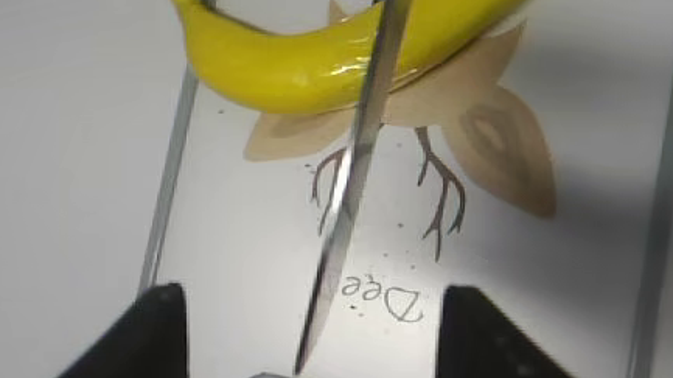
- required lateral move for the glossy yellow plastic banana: left
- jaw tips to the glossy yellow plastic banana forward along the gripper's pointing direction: 21.0 cm
